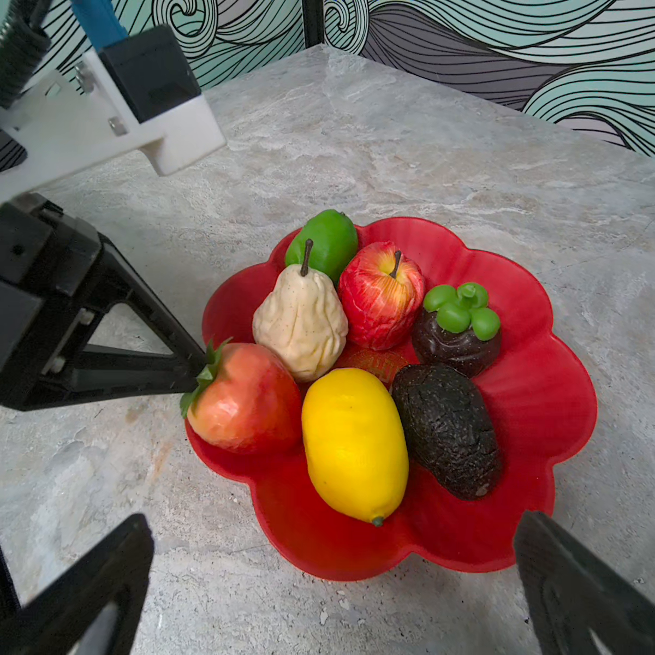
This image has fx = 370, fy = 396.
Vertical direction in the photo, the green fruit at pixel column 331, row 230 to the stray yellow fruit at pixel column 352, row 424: down.
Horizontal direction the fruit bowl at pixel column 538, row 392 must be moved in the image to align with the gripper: left.
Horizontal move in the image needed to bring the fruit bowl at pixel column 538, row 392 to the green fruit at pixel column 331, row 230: left.
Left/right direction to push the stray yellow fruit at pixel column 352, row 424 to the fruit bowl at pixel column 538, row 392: right.
